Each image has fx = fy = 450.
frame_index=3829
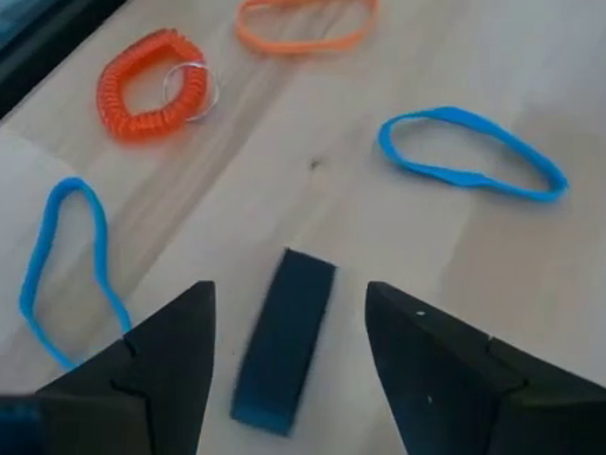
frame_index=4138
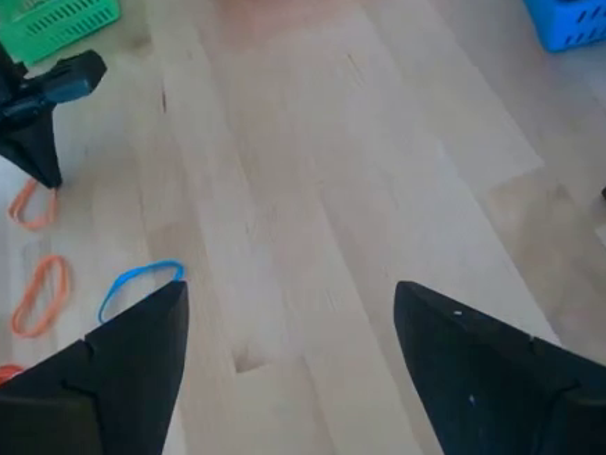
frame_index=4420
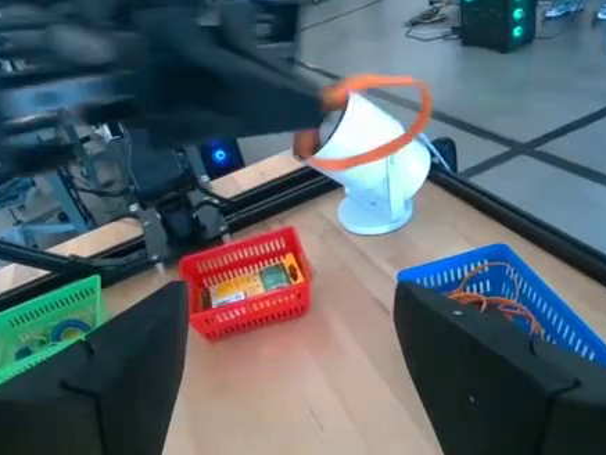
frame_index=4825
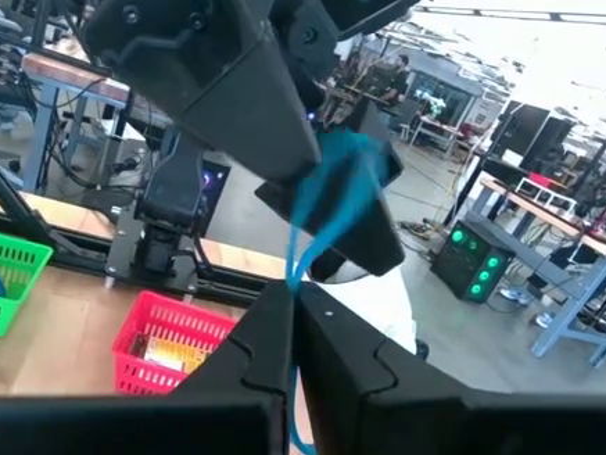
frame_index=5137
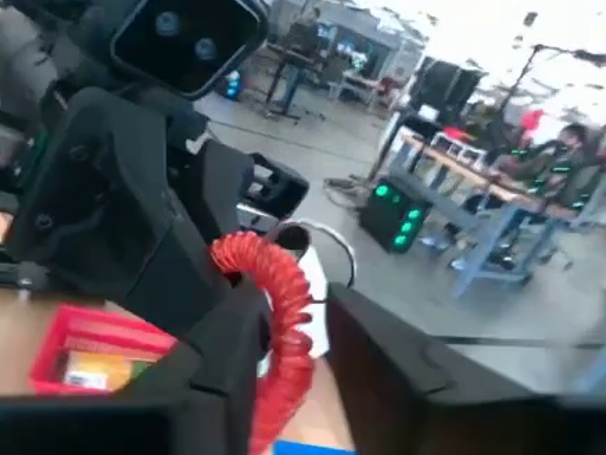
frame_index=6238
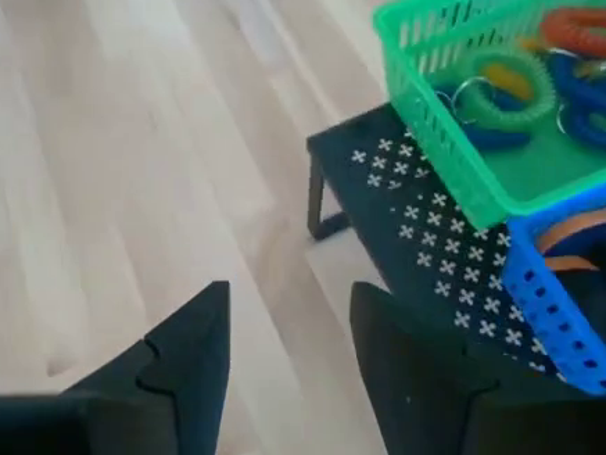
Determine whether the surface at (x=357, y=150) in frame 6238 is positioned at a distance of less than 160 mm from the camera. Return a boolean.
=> False
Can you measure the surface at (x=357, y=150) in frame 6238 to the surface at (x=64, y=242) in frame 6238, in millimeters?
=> About 292 mm apart.
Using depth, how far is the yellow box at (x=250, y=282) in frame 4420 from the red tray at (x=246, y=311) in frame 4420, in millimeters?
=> It comes to 69 mm.
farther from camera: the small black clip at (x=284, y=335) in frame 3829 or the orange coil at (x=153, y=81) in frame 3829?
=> My answer is the orange coil.
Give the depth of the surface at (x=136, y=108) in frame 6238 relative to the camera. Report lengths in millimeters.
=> Depth: 443 mm.
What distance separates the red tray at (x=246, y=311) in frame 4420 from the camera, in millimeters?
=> Somewhere near 498 mm.
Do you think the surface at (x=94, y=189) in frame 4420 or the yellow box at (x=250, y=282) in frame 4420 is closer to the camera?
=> The yellow box at (x=250, y=282) in frame 4420.
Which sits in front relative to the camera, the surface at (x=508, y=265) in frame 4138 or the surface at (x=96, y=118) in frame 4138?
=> Pretty sure it's the surface at (x=508, y=265) in frame 4138.
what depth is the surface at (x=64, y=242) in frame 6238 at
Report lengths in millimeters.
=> Depth: 392 mm.
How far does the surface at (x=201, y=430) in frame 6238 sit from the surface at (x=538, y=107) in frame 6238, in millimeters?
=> The distance is about 230 mm.
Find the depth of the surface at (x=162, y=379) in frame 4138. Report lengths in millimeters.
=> It's roughly 83 mm from the lens.
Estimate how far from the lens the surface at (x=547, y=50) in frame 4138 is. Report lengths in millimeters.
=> Looks like 326 mm.
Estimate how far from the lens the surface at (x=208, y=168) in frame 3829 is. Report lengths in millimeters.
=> Looks like 179 mm.
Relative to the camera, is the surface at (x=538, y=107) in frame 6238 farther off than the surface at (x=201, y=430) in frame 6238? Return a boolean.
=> True
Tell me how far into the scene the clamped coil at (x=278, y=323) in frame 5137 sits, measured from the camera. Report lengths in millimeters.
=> Maybe 107 mm.
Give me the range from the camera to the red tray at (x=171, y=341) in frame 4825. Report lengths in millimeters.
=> It's roughly 495 mm from the lens.
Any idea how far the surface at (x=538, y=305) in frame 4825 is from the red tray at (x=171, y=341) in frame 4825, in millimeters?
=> About 4065 mm, straight-line.
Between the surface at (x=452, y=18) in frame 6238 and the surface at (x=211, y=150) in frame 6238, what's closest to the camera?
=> The surface at (x=452, y=18) in frame 6238, I think.
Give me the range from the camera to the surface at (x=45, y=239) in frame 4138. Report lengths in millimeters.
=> It's 383 mm away.
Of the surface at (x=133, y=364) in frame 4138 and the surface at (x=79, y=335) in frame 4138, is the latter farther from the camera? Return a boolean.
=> True
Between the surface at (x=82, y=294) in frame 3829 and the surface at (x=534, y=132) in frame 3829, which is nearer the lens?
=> I'd say the surface at (x=82, y=294) in frame 3829.
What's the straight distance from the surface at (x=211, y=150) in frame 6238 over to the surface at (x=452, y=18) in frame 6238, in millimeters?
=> Best guess: 250 mm.
